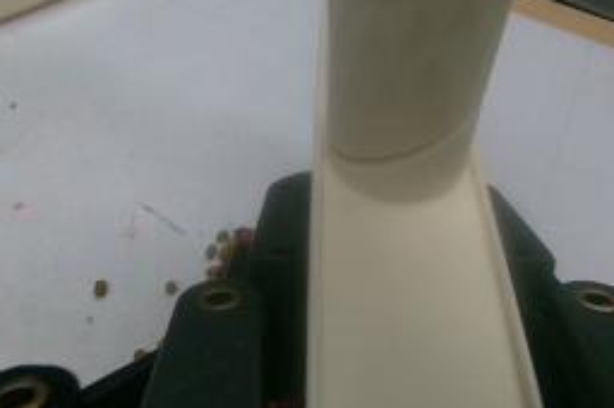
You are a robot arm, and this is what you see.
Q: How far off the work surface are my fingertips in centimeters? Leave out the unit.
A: 7.4
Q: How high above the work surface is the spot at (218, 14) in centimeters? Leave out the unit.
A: 0.0
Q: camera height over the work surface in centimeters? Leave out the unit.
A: 15.8
